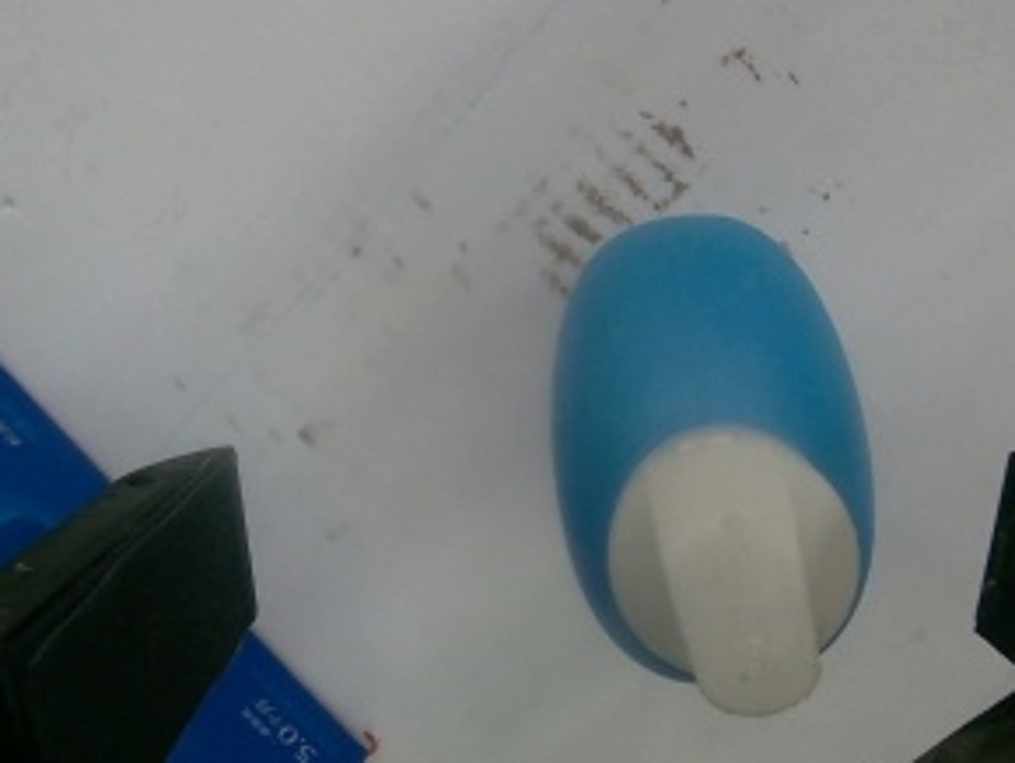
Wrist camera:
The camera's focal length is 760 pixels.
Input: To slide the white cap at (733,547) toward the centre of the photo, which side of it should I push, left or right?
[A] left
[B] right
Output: [B]
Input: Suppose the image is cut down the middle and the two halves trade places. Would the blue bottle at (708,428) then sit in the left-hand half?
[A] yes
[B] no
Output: [A]
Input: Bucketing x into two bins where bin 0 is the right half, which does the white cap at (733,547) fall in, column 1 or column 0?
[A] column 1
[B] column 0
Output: [B]
